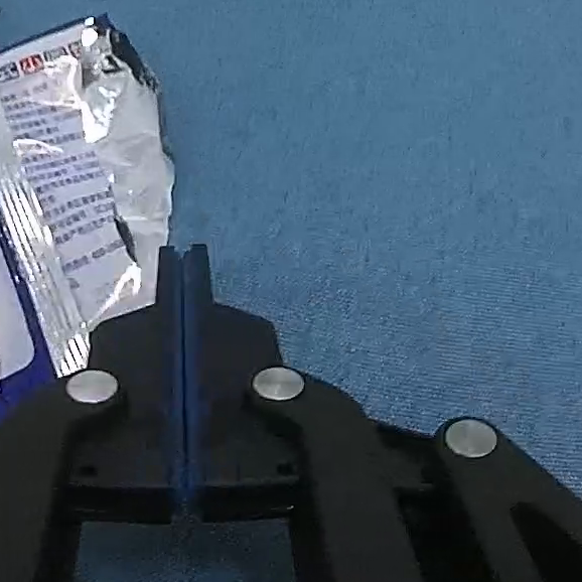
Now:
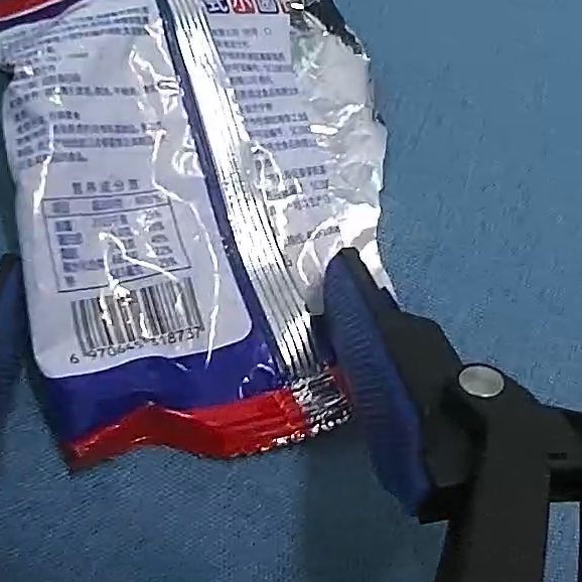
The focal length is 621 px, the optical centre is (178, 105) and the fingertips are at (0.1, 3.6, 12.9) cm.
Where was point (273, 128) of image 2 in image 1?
[58, 169]
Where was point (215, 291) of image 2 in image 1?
[6, 323]
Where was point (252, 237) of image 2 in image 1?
[37, 269]
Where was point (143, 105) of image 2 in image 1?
out of view
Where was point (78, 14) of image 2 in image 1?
out of view
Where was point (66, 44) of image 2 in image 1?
out of view
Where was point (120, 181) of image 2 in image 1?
out of view
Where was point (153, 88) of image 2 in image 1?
out of view
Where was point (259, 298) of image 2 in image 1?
[41, 322]
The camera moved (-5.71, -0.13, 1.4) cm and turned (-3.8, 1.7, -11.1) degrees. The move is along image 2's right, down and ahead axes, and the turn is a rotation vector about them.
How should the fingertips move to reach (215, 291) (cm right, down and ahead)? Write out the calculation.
Match in image 1: (6, 323)
Lens distortion: too large to triangulate
Depth ≈ 10.9 cm
Right of the camera = (x - centre x) × depth / focal length = (215 - 178) × 10.9 / 621 = 0.6 cm
Down from the camera = (y - centre y) × depth / focal length = (291 - 105) × 10.9 / 621 = 3.3 cm
From the fingertips = (right, down, depth) - fingertips = (0.6, 3.3, 10.9) - (0.1, 3.6, 12.9) = (0.5, -0.3, -2.0) cm
Is that point where the fingertips would close? yes
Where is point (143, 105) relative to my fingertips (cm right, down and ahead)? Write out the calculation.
Match in image 1: out of view, so can't triangulate
Depth ≈ 12.9 cm
Right of the camera = (x - centre x) × depth / focal length = (143 - 178) × 12.9 / 621 = -0.7 cm
Down from the camera = (y - centre y) × depth / focal length = (105 - 105) × 12.9 / 621 = 0.0 cm
From the fingertips = (right, down, depth) - fingertips = (-0.7, 0.0, 12.9) - (0.1, 3.6, 12.9) = (-0.8, -3.6, 0.0) cm
Is that point where the fingertips would close? no
